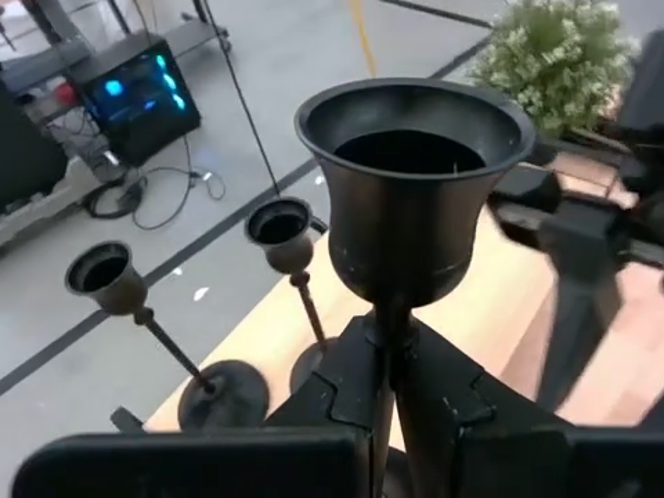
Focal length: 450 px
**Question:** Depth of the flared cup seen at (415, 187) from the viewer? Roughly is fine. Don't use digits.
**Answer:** seven centimetres

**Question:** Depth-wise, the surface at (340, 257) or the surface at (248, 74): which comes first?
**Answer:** the surface at (340, 257)

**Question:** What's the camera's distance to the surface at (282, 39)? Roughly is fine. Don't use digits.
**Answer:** three hundred five centimetres

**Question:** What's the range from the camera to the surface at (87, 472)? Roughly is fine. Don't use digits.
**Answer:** four centimetres

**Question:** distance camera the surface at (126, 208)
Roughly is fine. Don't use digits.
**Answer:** two hundred fourteen centimetres

